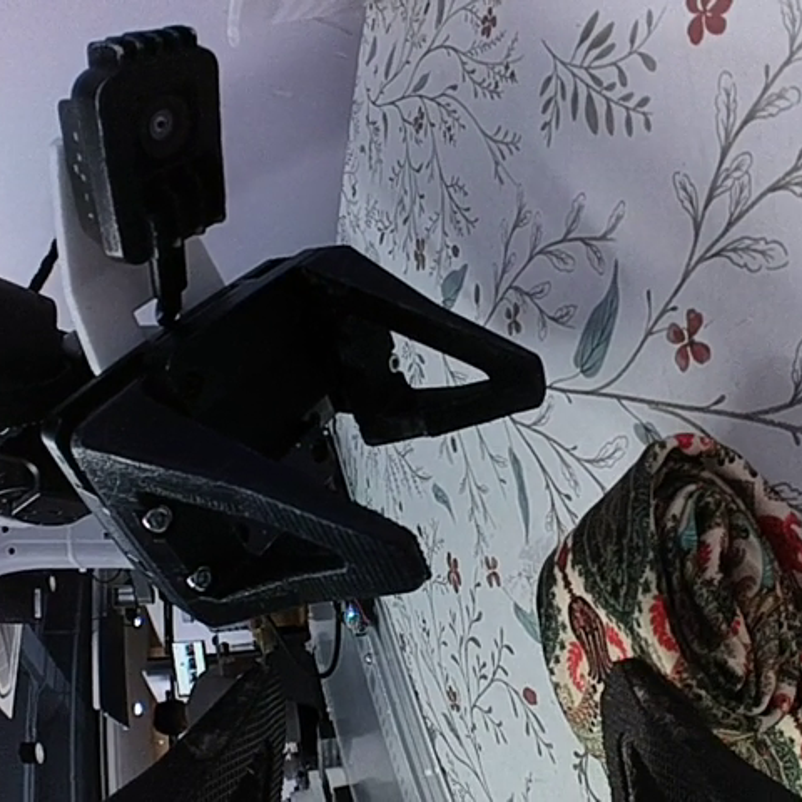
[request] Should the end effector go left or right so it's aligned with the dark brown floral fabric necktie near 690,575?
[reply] Right.
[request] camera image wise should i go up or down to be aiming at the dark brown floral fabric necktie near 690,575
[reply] Up.
